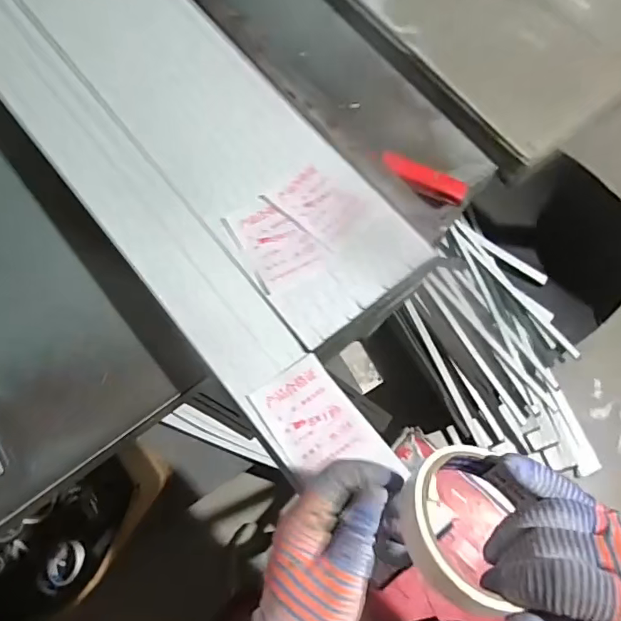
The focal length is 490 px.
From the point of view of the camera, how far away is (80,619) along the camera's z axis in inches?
40.38

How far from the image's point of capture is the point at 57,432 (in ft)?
1.664

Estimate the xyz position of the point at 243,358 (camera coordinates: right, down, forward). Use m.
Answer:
(-0.067, 0.049, 0.472)

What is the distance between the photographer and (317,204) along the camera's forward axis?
0.541 metres

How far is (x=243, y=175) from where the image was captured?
55.1 cm

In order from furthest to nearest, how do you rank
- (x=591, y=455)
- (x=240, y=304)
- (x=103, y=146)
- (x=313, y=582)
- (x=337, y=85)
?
(x=591, y=455) → (x=337, y=85) → (x=103, y=146) → (x=240, y=304) → (x=313, y=582)

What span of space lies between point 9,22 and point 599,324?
1497 mm

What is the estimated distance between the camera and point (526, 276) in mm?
1541

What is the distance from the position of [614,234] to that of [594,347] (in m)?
0.315

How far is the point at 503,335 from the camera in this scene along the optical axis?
1441 millimetres

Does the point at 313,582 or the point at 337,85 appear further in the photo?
the point at 337,85

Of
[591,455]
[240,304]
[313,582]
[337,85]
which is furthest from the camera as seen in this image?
[591,455]

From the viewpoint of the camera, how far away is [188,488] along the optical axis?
1.187 metres

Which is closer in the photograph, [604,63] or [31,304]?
[31,304]

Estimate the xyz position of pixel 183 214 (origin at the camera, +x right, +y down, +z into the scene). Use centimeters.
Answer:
(-13.8, -10.1, 52.3)

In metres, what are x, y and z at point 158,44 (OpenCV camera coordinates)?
(-0.189, -0.323, 0.615)

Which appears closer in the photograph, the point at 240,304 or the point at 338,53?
the point at 240,304

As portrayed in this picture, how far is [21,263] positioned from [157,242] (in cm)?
21.1

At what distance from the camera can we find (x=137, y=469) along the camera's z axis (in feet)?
2.961

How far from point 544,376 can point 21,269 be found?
1.340 meters

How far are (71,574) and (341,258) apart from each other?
89.1 cm

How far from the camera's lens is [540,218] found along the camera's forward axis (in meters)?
1.613

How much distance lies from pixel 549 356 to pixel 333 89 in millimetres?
1087
